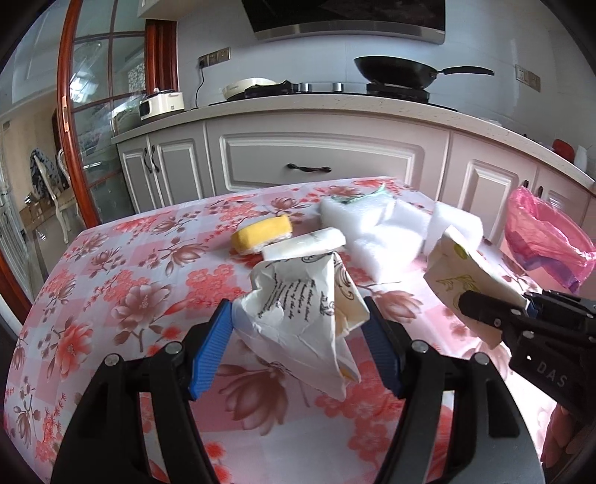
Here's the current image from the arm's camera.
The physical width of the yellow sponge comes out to 0.03 meters.
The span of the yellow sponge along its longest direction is 0.07 meters.
